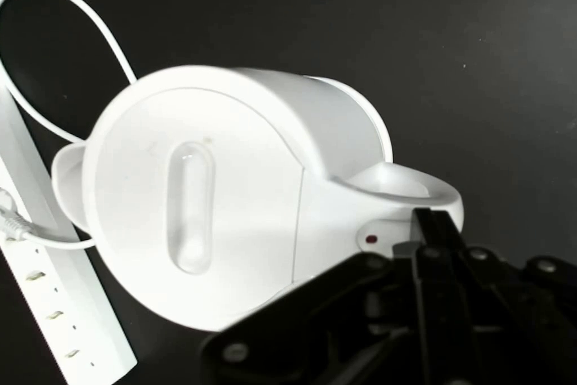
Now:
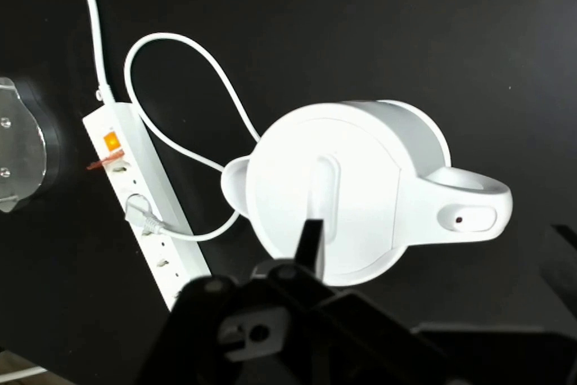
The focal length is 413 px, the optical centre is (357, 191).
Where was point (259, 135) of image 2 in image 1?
hidden
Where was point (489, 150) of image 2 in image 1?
[440, 143]
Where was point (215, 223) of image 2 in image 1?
hidden
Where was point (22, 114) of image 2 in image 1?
out of view
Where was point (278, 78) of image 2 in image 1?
[181, 45]
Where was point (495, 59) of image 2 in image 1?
[449, 31]
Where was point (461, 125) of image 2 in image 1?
[407, 112]
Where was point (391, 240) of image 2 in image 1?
[291, 270]
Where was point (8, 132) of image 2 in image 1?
out of view
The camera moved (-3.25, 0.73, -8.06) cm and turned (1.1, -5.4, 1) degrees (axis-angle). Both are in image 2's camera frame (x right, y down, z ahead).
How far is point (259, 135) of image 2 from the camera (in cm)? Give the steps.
Match in image 1: hidden, so can't triangulate
Depth by eye ~ 47.4 cm
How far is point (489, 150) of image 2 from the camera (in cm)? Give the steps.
Match in image 1: (440, 143)
Lens distortion: small
Corrected for the turn = (440, 143) rotated by (-1.1, 5.4, -1) degrees = (480, 148)
Disparity in x = 480 - 489 = -9 px, too small to triangulate
Depth by eye ~ 40.5 cm
